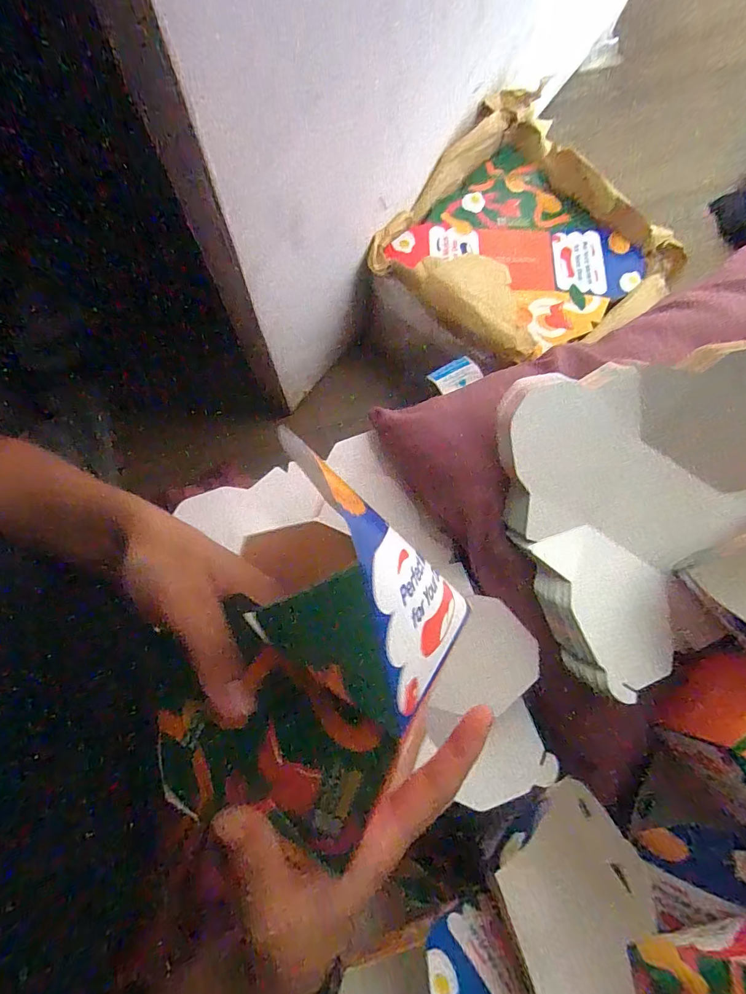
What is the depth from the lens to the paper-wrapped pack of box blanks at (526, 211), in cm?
51.1
